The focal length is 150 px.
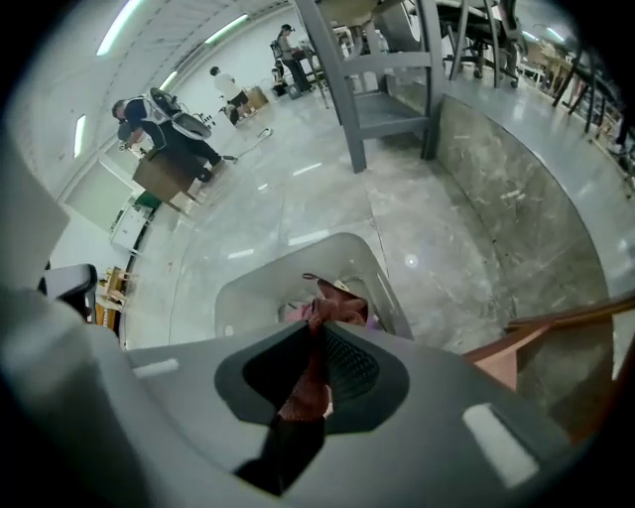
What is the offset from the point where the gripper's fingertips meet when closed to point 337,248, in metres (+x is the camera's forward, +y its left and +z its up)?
(0.218, -0.054, 0.050)

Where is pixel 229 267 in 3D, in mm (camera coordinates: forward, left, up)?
(699, 443, -104)

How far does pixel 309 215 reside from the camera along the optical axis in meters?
0.650

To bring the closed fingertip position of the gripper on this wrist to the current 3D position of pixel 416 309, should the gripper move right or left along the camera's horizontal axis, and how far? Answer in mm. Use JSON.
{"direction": "right", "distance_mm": 292}

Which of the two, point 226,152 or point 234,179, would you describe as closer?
point 234,179

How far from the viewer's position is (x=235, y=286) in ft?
1.150

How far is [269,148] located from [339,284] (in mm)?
1369

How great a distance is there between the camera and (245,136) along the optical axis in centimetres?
186.9

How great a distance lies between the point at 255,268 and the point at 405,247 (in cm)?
59.7

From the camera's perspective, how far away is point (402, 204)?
513 mm

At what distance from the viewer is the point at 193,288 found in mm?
752

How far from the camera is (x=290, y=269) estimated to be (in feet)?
1.182

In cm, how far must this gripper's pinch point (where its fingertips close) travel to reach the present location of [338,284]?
37.2

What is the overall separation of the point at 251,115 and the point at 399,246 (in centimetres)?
461.5

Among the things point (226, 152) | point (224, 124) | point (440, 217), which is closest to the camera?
point (440, 217)

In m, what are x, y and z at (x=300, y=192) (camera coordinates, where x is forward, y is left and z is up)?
(0.743, 0.084, 0.279)

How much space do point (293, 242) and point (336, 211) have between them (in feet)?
0.727

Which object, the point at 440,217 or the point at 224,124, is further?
the point at 224,124

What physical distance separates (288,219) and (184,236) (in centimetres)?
118.6

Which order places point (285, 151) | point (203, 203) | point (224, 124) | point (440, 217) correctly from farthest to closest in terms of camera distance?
point (224, 124) → point (203, 203) → point (285, 151) → point (440, 217)

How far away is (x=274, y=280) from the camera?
1.274 ft

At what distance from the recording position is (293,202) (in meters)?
0.727

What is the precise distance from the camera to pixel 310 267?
0.375 meters

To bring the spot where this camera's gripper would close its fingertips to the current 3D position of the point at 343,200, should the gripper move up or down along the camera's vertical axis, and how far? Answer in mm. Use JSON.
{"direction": "up", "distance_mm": 251}

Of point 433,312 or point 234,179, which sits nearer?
point 433,312

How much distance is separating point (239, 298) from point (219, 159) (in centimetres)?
198.1

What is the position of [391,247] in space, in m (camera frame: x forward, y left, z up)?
(0.467, -0.248, -0.001)
